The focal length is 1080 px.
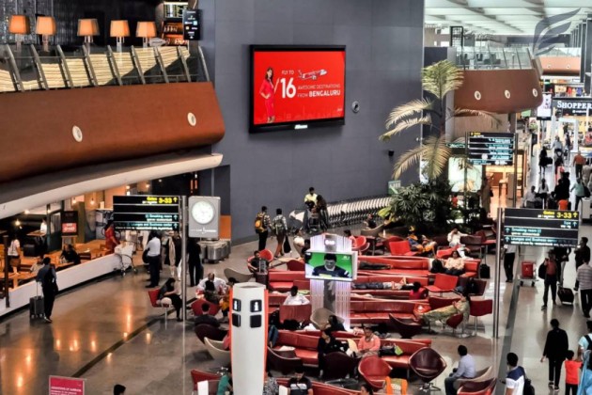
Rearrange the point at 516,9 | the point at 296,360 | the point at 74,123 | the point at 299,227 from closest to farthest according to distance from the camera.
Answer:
the point at 296,360
the point at 74,123
the point at 299,227
the point at 516,9

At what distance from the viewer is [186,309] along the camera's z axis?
72.1ft

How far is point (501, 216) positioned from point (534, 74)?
2080 cm

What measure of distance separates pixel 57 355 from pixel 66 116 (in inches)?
185

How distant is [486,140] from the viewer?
30.6 meters

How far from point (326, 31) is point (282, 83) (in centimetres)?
288

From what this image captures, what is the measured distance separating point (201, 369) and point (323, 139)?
16634mm

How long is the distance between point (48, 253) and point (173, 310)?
4.79 metres

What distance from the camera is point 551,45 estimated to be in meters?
78.9

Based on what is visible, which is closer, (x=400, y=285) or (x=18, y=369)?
(x=18, y=369)

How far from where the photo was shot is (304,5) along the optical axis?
106 feet

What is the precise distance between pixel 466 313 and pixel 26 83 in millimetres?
9268

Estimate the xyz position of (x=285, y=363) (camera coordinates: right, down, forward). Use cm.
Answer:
(-17, 265, 1722)

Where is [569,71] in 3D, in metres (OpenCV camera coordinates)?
(14.20, -6.50, 55.94)

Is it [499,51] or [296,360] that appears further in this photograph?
[499,51]

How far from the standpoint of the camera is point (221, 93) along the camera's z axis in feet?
97.0

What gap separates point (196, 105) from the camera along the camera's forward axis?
2692 cm

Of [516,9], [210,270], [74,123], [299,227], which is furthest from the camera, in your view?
[516,9]

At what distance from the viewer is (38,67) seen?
2041cm

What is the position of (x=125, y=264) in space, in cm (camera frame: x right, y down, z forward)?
(-416, 164, 2630)

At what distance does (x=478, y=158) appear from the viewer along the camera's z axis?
3080cm

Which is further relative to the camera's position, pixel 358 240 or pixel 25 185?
pixel 358 240

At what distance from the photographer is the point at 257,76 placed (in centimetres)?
3048
